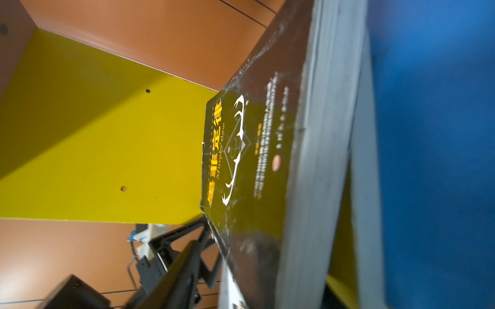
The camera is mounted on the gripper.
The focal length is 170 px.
Question: The black book right of the gripper? (yes/no)
Answer: Yes

Question: in gripper frame, up/down to the black book? Give it in centimetres. No need to be exact. Say it as you would aloud.
Answer: Seven centimetres up

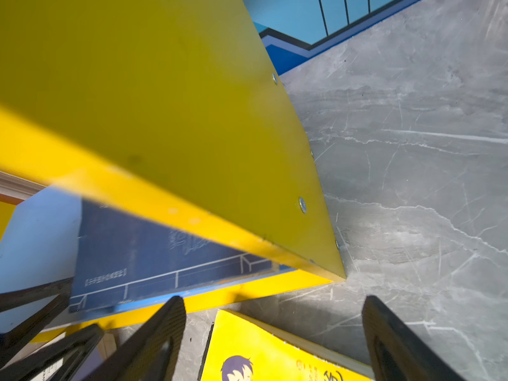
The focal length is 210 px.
Question: The yellow cartoon book right of the gripper? (yes/no)
Answer: No

Question: in gripper frame, up/down to the yellow cartoon book? Give it in centimetres. No need to be exact. Say it as you would aloud.
Answer: Sixteen centimetres down

